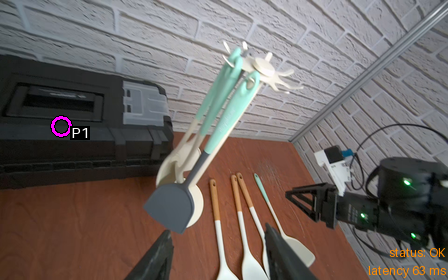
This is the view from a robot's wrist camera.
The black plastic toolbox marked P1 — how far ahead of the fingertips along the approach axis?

192 millimetres.

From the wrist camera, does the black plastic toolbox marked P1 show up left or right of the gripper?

Left.

